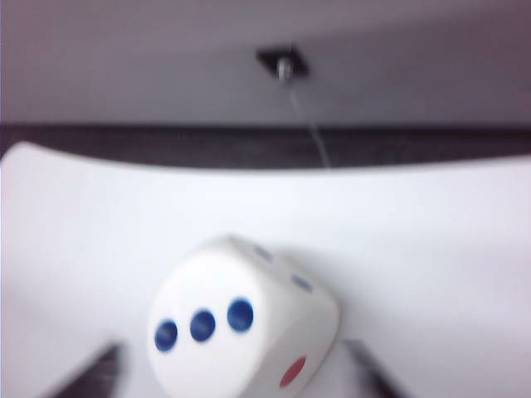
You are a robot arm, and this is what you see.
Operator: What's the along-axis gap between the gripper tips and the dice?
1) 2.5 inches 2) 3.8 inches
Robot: 1)
